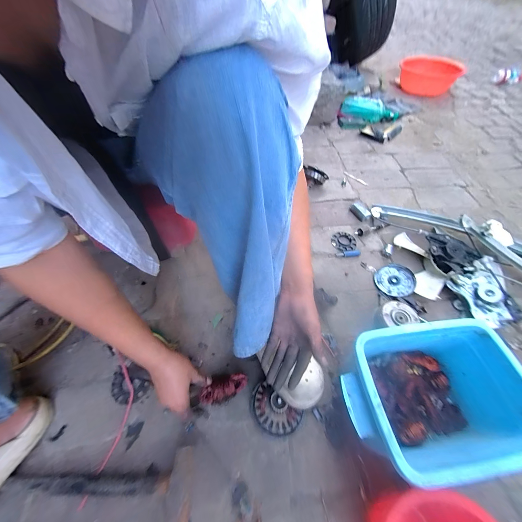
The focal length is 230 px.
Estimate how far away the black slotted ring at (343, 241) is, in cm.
71.7
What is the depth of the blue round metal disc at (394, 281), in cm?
63.3
